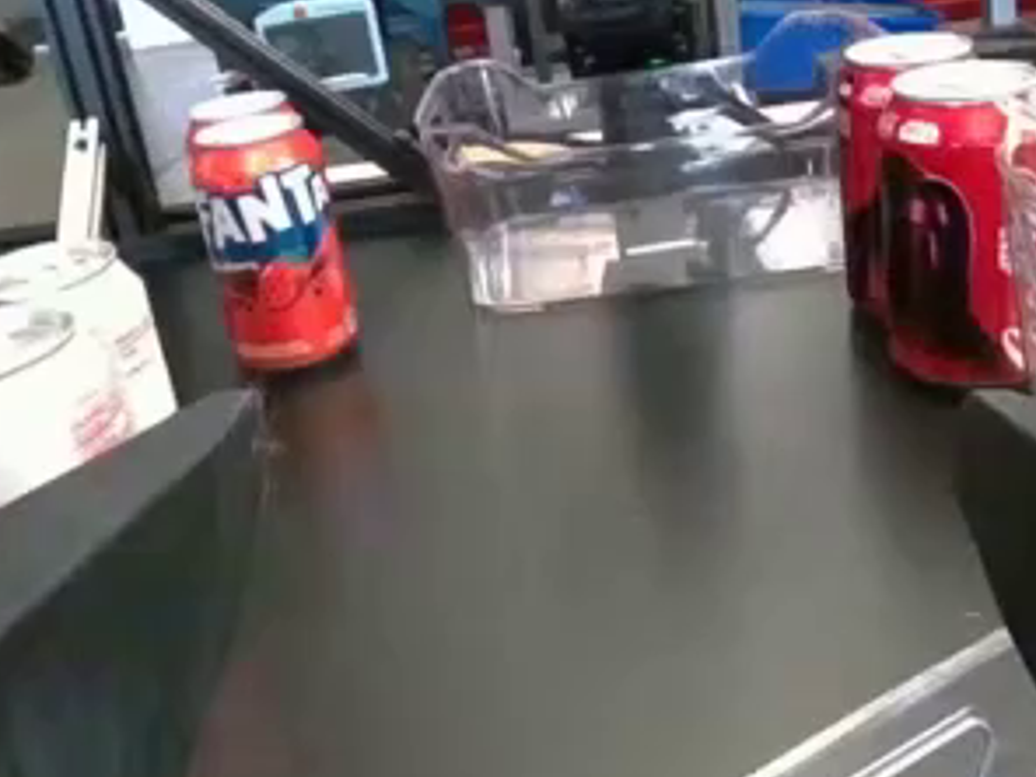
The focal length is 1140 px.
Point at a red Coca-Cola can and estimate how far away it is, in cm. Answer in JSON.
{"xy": [880, 57], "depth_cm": 50.3}
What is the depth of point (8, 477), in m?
0.315
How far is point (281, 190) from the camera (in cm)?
54.2
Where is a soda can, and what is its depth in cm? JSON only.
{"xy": [71, 278], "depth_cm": 38.9}
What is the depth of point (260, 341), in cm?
56.4
